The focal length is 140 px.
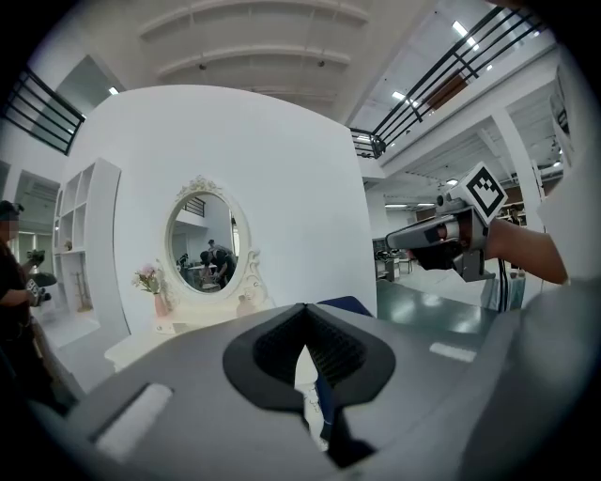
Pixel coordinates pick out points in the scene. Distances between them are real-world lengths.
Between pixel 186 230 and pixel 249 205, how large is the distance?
40.9 centimetres

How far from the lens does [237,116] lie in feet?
2.465

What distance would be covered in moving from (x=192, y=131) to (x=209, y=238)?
774 mm

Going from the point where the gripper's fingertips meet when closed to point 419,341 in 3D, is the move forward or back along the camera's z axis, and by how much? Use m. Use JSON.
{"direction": "back", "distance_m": 0.067}

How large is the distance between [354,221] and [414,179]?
366.2 cm

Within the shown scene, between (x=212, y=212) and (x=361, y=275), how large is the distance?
970mm

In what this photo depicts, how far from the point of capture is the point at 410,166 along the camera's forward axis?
2296 millimetres

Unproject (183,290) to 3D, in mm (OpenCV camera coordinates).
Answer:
(-664, 289, 633)

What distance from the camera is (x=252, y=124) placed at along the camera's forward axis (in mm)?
768

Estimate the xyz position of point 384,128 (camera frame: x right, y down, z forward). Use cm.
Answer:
(208.3, -280.9, 272.4)

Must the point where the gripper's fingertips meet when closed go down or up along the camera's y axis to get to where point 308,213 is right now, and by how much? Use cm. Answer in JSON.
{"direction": "up", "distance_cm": 20.2}

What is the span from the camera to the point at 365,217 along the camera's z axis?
885 millimetres

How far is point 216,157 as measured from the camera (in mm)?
718

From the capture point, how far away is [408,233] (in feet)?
0.558

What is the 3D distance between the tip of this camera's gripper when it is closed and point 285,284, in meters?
0.691

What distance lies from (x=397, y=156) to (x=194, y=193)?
3424 millimetres

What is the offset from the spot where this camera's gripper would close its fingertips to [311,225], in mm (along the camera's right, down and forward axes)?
(46, -131, 698)

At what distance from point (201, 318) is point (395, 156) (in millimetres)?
3762

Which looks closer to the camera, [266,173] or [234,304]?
[234,304]

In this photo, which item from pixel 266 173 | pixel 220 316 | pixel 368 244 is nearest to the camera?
pixel 220 316

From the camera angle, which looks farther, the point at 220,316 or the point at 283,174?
the point at 283,174

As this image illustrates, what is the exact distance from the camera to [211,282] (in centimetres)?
70.0

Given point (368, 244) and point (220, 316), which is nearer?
point (220, 316)

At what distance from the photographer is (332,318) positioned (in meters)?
0.084

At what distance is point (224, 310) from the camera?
2.192 feet

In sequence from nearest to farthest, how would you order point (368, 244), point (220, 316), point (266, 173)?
point (220, 316)
point (266, 173)
point (368, 244)

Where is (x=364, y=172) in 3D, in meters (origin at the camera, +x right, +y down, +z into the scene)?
(1.402, -1.497, 2.837)
